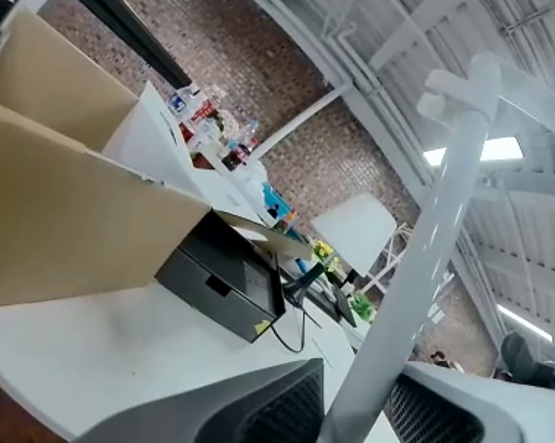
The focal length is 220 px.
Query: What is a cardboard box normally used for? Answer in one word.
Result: Storage
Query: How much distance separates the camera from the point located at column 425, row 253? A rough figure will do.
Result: 80 mm, roughly.
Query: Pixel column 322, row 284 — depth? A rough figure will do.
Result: Estimated at 1096 mm.
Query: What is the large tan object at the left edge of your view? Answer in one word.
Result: Box
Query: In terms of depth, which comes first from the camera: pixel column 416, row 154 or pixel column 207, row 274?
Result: Going with pixel column 207, row 274.
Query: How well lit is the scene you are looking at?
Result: The scene is brightly lit, with lights glowing on the ceiling.
